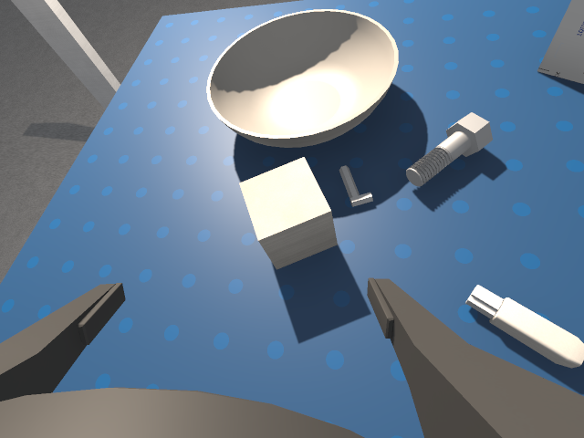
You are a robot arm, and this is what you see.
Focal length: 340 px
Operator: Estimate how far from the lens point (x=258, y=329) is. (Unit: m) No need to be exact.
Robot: 0.22 m
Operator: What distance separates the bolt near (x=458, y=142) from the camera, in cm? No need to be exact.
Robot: 24 cm
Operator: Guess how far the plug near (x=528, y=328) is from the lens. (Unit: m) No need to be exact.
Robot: 0.18 m
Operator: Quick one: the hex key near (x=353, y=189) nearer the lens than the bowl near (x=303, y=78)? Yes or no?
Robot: yes
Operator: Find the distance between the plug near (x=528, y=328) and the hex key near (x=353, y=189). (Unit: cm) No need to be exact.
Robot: 13 cm
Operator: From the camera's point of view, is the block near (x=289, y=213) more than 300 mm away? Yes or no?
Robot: no
